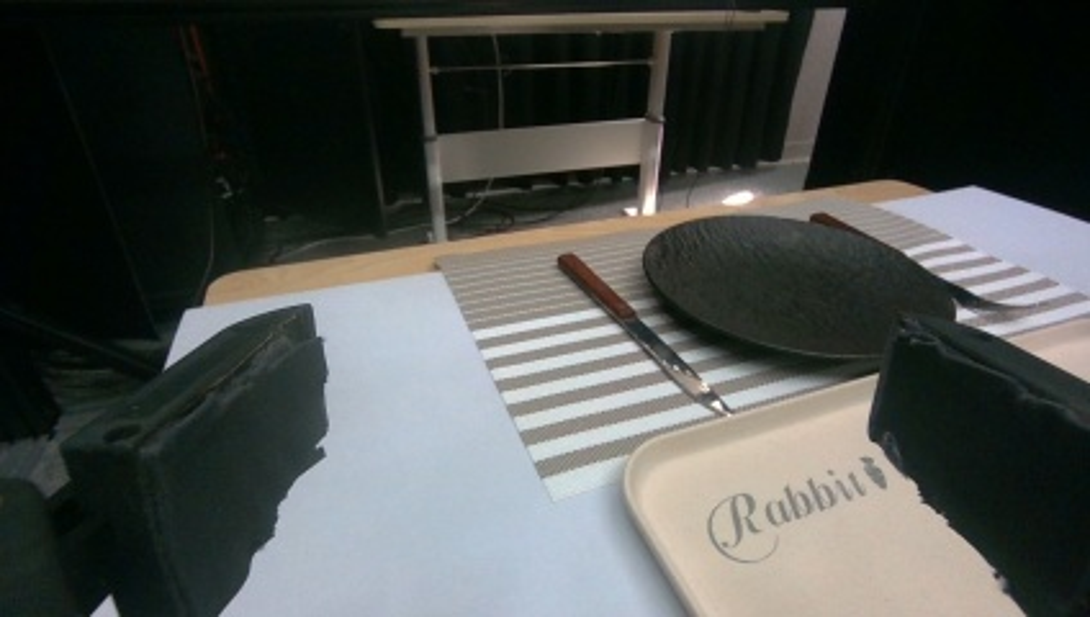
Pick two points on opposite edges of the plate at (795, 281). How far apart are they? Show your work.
Real size ~ 20.3 cm
Edge pixels: (645, 265), (953, 309)
Size in pixels = sqrt((953 - 645)**2 + (309 - 265)**2) = 311 px
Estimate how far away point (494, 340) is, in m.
0.368
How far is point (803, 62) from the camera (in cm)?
258.3
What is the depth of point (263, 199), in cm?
187.5
